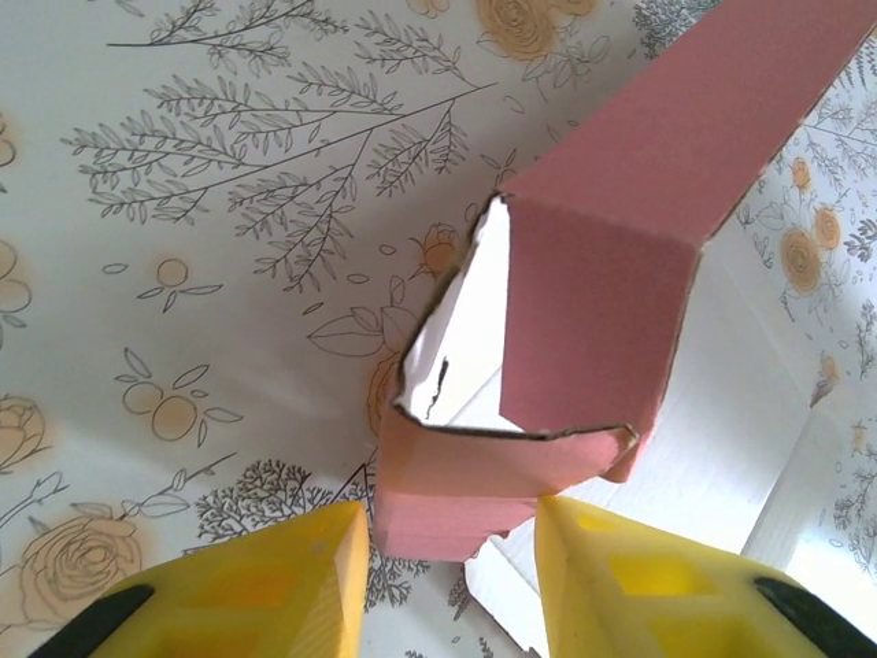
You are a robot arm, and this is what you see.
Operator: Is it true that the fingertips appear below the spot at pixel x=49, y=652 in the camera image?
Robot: No.
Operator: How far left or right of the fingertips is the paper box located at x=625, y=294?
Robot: Maybe 2.0 centimeters right.
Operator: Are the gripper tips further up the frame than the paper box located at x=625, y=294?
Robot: No.
